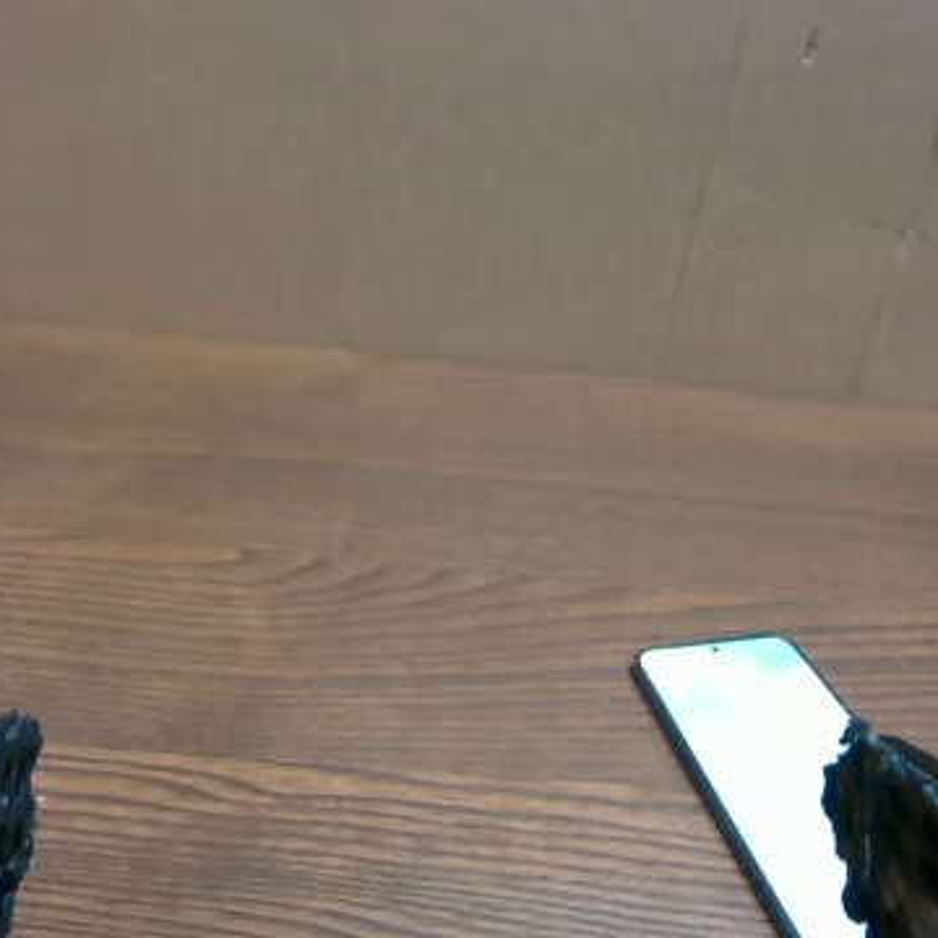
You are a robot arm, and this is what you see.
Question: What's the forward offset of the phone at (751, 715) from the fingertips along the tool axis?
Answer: about 0.183 m

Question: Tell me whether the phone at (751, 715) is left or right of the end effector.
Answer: right

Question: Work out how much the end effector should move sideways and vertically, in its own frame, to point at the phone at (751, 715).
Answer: right: 0.120 m; down: 0.158 m

